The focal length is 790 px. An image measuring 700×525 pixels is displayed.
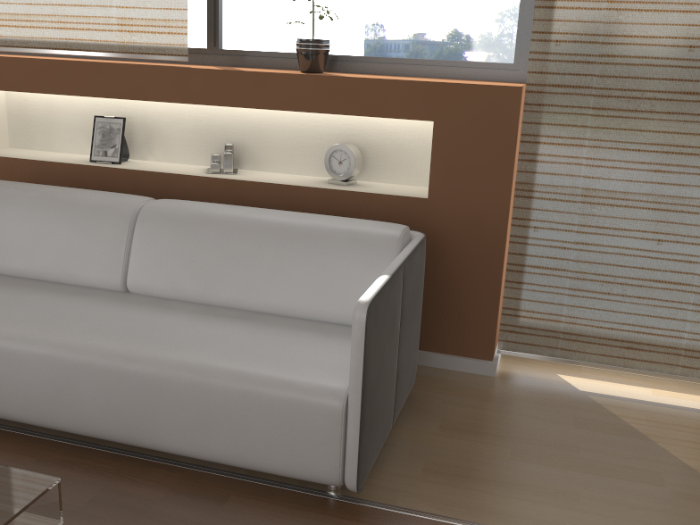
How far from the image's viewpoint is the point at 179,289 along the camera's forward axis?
297 cm

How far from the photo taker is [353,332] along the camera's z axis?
7.25 feet

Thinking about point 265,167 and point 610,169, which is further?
point 265,167

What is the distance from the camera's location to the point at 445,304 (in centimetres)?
337

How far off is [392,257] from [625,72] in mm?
1158

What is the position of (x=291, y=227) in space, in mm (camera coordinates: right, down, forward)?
(-215, -129, 2899)

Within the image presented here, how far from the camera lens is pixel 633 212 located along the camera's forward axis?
314 cm

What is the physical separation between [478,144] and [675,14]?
2.76ft

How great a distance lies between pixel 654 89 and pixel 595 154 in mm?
317

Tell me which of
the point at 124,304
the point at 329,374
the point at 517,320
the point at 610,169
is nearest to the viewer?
the point at 329,374

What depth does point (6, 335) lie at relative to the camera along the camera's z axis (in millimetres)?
2572

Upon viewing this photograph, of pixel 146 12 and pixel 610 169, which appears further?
pixel 146 12

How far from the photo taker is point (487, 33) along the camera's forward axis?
11.1 ft

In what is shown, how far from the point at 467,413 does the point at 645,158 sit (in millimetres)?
1199

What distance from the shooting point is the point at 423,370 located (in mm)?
3399

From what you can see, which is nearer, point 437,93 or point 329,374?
point 329,374

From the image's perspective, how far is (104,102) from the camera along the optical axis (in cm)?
385

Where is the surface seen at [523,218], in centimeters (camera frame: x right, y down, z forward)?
(71, -18, 327)

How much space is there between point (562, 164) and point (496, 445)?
1.15 m

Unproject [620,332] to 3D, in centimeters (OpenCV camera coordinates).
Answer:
(111, 29, 328)

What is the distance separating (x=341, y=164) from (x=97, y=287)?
1.16m

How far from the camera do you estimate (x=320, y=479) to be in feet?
7.74

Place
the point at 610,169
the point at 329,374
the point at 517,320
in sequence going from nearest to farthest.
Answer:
the point at 329,374 → the point at 610,169 → the point at 517,320
